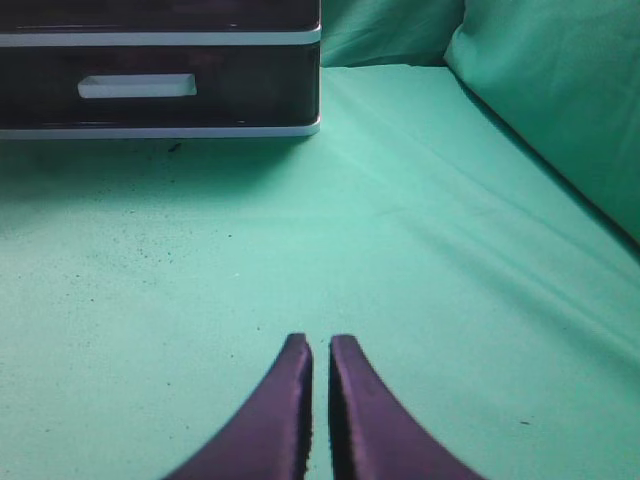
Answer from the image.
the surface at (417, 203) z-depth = 39.0 centimetres.
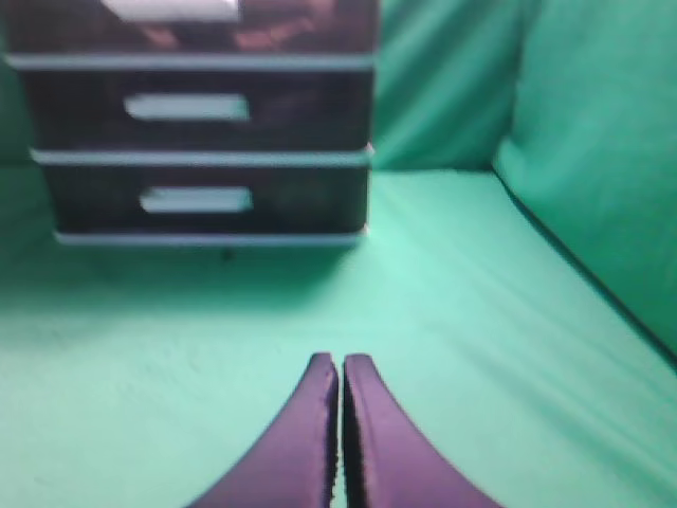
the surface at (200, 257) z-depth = 51.4 centimetres.
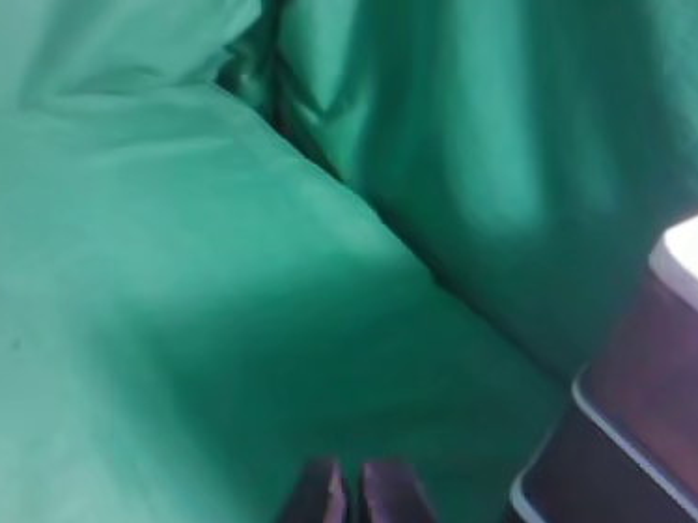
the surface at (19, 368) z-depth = 67.0 centimetres.
